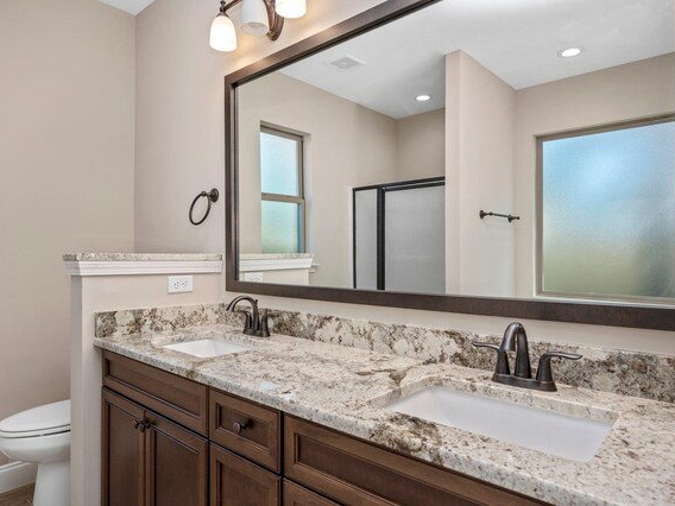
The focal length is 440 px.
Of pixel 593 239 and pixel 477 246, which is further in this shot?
pixel 477 246

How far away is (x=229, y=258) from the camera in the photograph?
87.1 inches

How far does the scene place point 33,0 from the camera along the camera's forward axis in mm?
2562

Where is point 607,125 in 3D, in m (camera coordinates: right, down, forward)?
(0.68, -0.32, 1.10)

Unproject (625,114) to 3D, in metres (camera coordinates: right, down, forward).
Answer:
(0.71, -0.34, 1.08)

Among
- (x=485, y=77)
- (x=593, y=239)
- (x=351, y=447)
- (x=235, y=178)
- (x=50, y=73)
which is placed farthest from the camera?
(x=50, y=73)

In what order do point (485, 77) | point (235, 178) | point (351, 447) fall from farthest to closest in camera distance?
point (235, 178) → point (485, 77) → point (351, 447)

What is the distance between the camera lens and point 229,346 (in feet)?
6.29

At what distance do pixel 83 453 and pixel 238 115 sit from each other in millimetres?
1677

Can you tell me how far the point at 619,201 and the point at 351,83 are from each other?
106cm

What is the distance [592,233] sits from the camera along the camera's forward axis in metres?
1.12

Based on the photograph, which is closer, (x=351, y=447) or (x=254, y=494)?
(x=351, y=447)

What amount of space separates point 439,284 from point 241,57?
154 cm

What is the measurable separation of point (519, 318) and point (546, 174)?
0.41m

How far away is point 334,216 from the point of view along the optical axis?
1.80 meters

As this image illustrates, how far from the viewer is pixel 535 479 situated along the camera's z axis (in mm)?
682

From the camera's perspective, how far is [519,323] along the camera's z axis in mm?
1188

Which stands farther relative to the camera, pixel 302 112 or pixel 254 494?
pixel 302 112

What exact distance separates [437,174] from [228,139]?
1.19 metres

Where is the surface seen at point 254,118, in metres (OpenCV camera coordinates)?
(-0.40, -0.66, 2.12)

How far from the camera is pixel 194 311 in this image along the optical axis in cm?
217

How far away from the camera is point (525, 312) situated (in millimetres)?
1221

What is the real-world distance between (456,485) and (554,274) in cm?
66
